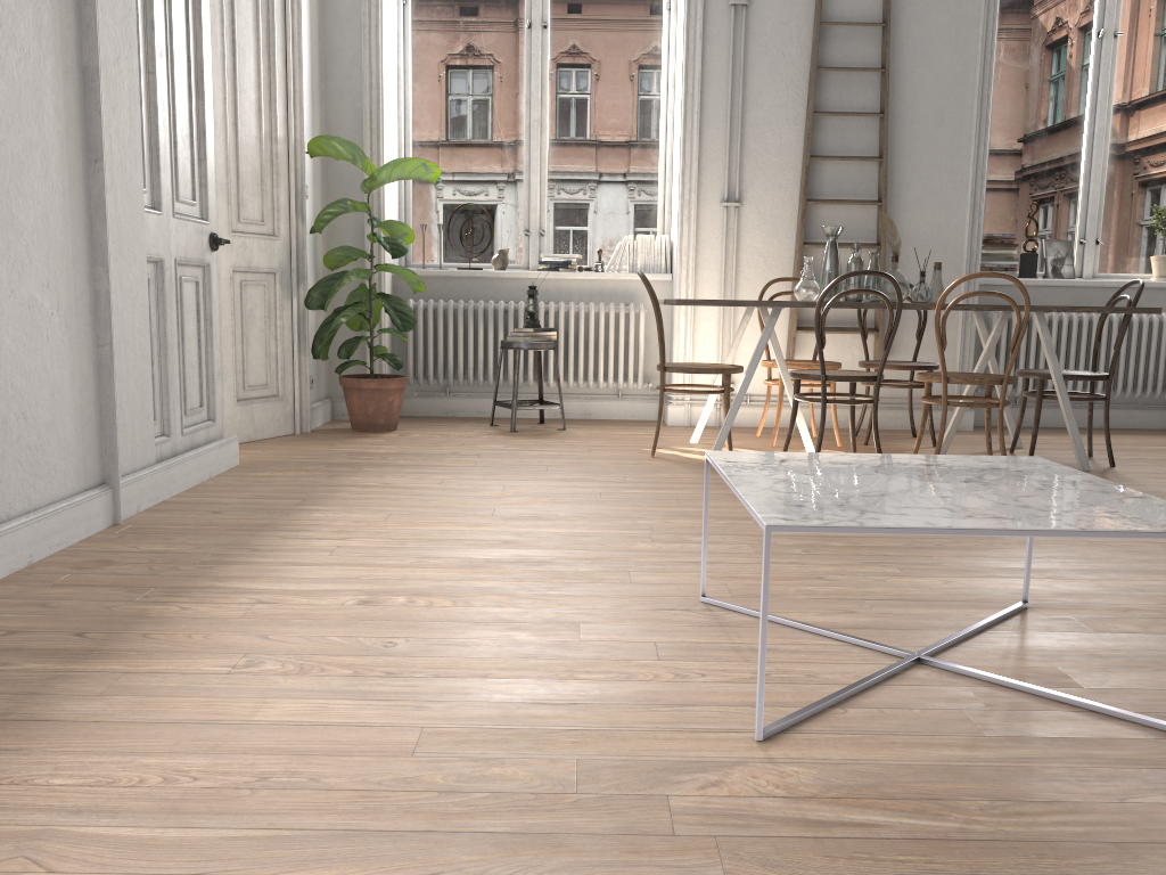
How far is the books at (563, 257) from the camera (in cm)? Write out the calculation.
Edge pixels: (539, 257), (582, 257)
Actual span ≈ 27.7 cm
Span in pixels = 582 − 539 = 43 px
Focal length ≈ 1010 px
Depth = focal length × actual span / span in pixels = 1010 × 27.7 / 43 = 650.6 cm
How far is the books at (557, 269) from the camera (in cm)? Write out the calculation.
Edge pixels: (538, 268), (576, 270)
Actual span ≈ 24.6 cm
Span in pixels = √((576 − 538)² + (270 − 268)²) = 38 px
Depth = focal length × actual span / span in pixels = 1010 × 24.6 / 38 = 653.8 cm
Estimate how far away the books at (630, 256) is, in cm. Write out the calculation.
Edge pixels: (633, 235), (630, 272)
Actual span ≈ 23.9 cm
Span in pixels = √((633 − 630)² + (272 − 235)²) = 37 px
Depth = focal length × actual span / span in pixels = 1010 × 23.9 / 37 = 652.4 cm
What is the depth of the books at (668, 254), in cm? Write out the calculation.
Edge pixels: (667, 234), (670, 273)
Actual span ≈ 25.0 cm
Span in pixels = √((670 − 667)² + (273 − 234)²) = 39 px
Depth = focal length × actual span / span in pixels = 1010 × 25.0 / 39 = 647.4 cm
